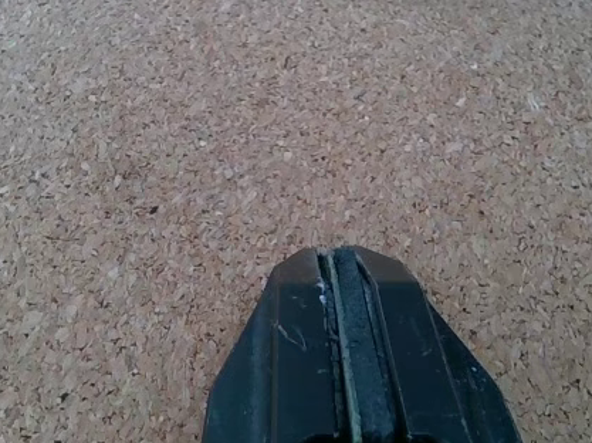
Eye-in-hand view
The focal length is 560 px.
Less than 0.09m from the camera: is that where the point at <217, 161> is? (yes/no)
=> no
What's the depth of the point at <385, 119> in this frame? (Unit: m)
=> 0.128
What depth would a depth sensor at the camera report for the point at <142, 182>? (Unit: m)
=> 0.119
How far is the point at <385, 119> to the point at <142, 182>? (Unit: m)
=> 0.056
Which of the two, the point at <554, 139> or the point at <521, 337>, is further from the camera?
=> point at <554, 139>
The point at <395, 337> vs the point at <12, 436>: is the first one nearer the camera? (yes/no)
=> yes
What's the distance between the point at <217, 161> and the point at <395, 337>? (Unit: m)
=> 0.066
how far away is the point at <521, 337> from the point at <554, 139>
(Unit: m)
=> 0.048
